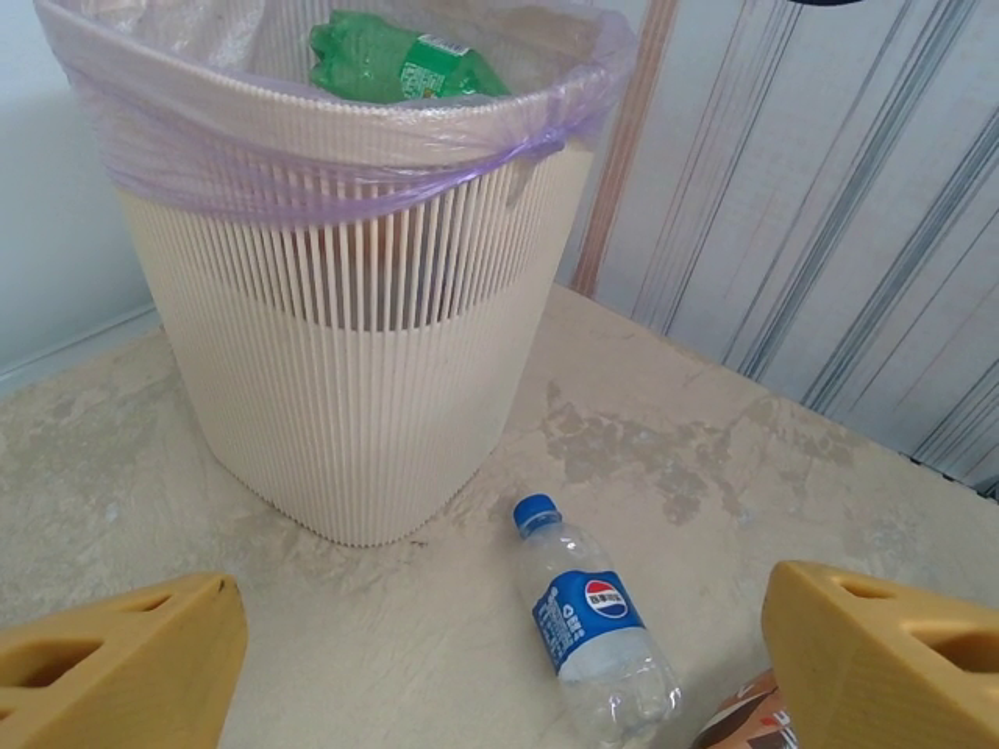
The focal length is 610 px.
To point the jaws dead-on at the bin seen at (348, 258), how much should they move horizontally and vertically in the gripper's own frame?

Left by 6cm, up by 0cm

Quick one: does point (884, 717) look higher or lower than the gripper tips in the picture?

Lower

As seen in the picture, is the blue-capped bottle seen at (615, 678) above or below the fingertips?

Below

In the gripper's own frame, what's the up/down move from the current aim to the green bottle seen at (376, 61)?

Up by 8cm

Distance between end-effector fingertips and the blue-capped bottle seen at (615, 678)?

27cm

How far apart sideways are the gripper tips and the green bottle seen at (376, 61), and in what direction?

Left by 8cm

